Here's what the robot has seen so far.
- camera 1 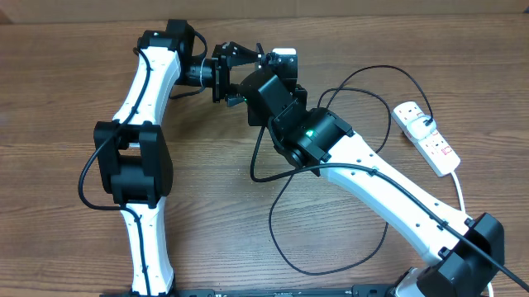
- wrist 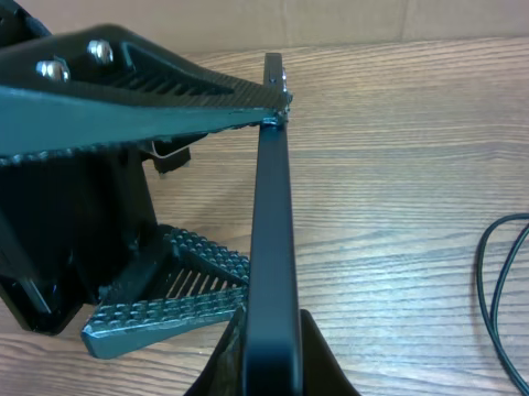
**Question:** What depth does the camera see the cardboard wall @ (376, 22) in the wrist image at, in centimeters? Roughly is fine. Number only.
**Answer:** 43

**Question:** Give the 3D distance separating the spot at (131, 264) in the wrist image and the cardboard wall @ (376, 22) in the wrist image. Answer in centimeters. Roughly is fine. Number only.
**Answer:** 41

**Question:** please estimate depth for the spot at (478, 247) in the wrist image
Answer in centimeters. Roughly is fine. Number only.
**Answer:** 32

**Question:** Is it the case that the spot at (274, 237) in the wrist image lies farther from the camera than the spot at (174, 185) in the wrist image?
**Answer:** Nope.

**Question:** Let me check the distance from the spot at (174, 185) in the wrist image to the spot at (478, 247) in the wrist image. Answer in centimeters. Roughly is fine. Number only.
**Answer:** 32

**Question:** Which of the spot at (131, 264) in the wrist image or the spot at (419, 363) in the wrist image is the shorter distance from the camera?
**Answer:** spot at (131, 264) in the wrist image

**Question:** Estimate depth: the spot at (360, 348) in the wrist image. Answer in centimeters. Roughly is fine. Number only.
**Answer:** 31

